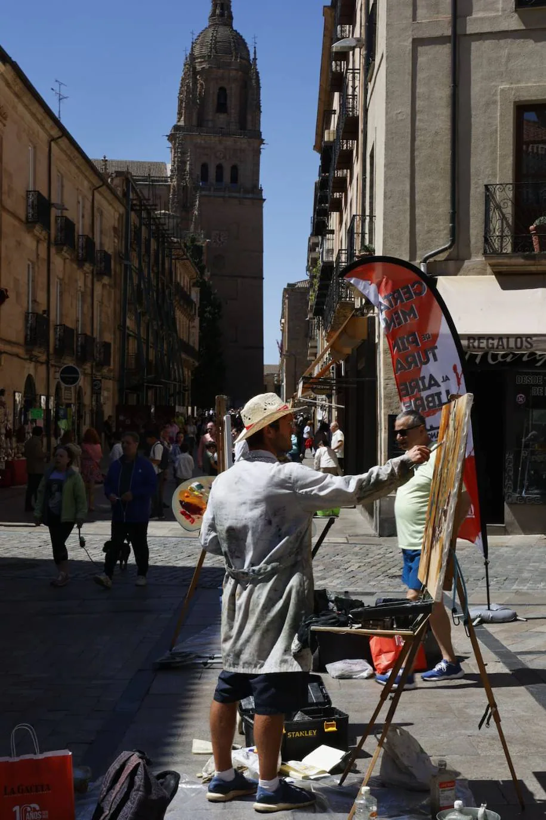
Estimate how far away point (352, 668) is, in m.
7.215
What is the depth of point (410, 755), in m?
4.891
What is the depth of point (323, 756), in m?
5.172
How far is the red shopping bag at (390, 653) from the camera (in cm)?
715.2
